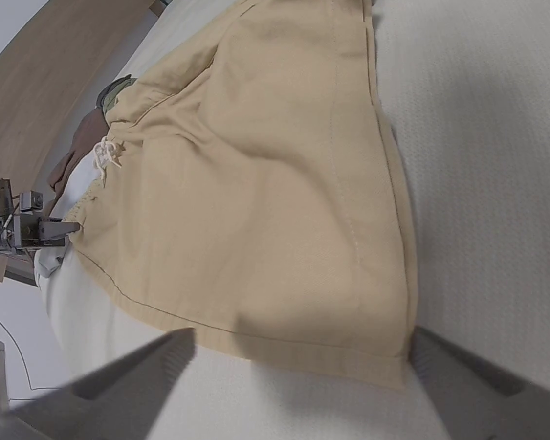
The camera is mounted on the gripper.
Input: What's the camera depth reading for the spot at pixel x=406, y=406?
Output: 2.9 inches
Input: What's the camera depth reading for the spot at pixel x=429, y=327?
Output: 3.1 inches
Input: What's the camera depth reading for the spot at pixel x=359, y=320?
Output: 3.5 inches
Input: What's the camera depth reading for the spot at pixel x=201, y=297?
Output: 5.7 inches
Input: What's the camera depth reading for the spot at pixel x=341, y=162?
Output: 4.5 inches
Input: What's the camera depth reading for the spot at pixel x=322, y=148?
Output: 4.8 inches
